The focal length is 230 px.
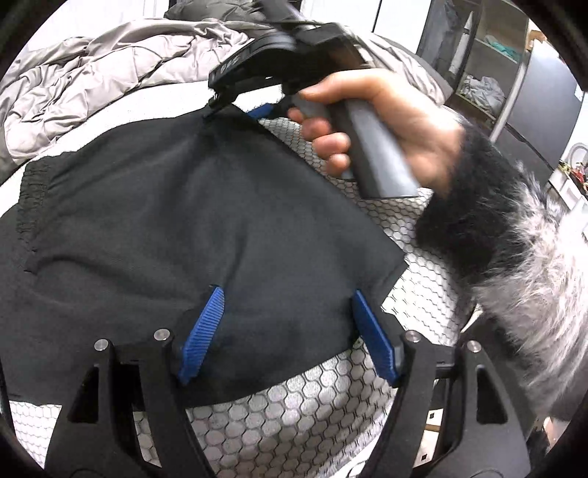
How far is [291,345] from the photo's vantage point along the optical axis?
114 millimetres

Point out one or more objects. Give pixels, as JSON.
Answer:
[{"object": "black pants", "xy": [176, 228]}, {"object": "fluffy black-and-grey sleeve", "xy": [514, 235]}]

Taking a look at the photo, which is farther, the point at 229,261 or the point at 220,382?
the point at 229,261

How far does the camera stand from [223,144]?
19.4cm

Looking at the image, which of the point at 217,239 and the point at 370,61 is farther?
the point at 370,61

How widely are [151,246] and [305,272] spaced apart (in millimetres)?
101

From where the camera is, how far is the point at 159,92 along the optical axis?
0.398 meters

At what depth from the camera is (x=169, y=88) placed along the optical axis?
0.414 meters

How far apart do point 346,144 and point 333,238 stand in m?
0.064

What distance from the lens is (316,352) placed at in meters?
0.116

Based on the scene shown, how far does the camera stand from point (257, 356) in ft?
0.349

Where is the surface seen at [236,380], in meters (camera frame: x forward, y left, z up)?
(0.097, 0.027, -0.076)

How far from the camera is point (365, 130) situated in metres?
0.126

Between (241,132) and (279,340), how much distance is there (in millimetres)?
182

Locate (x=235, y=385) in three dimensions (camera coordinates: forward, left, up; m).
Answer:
(0.096, 0.028, -0.079)

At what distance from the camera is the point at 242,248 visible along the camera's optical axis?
0.143m

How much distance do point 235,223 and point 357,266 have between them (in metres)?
0.087
